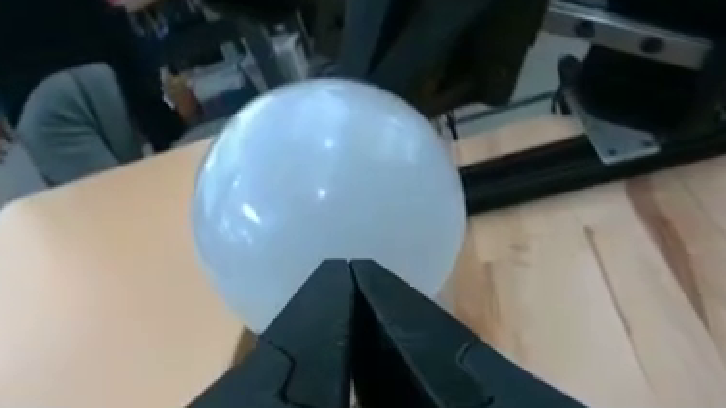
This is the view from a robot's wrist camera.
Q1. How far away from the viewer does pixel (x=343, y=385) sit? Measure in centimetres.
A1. 6.4 cm

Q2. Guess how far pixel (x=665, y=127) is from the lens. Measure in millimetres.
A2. 213 mm

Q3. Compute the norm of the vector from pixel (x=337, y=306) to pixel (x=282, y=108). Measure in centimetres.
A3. 6.6 cm

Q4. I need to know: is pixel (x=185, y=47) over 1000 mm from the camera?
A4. Yes

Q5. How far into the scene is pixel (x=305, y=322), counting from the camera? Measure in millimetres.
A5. 79 mm

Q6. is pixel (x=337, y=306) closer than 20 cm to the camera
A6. Yes

